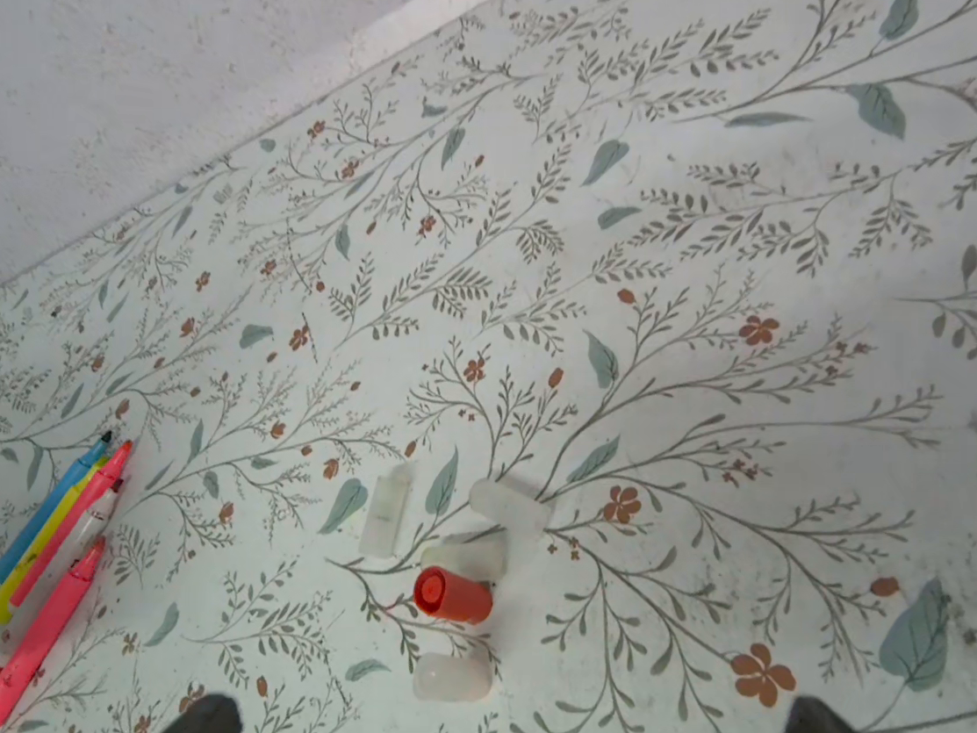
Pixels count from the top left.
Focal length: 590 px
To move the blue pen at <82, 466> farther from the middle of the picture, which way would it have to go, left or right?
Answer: left
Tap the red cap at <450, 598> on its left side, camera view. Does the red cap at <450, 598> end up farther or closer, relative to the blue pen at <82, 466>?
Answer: farther
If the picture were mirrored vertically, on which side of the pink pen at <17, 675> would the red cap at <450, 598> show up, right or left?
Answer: right
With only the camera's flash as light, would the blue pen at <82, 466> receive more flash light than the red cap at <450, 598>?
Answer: no
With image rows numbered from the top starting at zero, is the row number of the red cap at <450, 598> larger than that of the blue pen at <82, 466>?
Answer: yes
